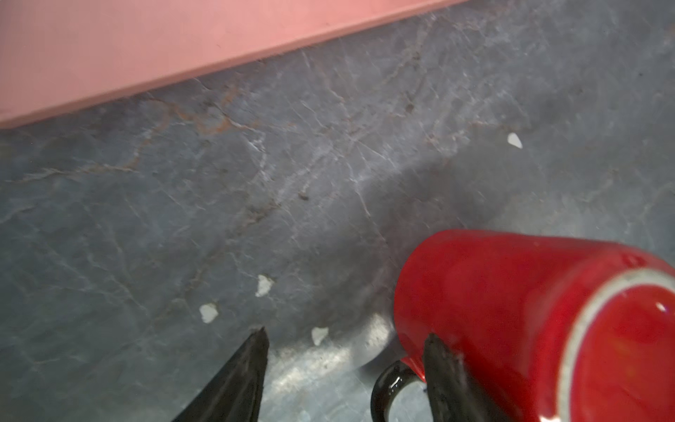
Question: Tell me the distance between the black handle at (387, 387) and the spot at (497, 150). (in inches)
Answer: 6

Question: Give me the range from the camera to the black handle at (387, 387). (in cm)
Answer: 13

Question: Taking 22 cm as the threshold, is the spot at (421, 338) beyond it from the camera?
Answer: No

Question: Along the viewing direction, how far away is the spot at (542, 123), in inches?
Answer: 7

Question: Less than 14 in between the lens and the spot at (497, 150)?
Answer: Yes

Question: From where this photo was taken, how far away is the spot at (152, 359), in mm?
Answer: 117

